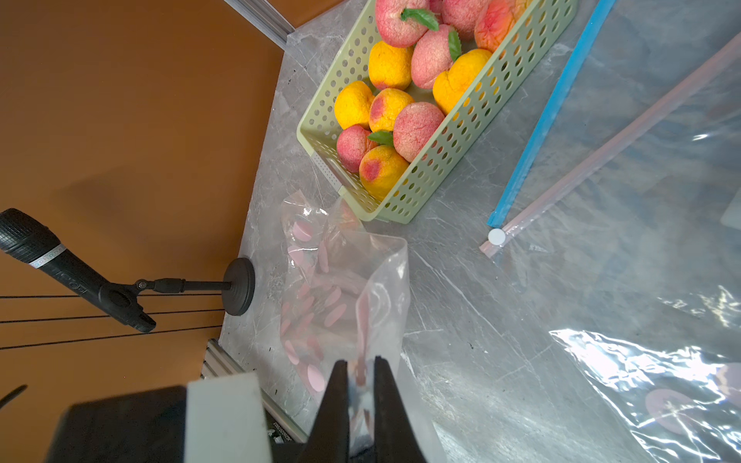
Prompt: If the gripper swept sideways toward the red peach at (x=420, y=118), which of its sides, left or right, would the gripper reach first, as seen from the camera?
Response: left

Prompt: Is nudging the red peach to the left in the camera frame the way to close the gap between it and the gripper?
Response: yes

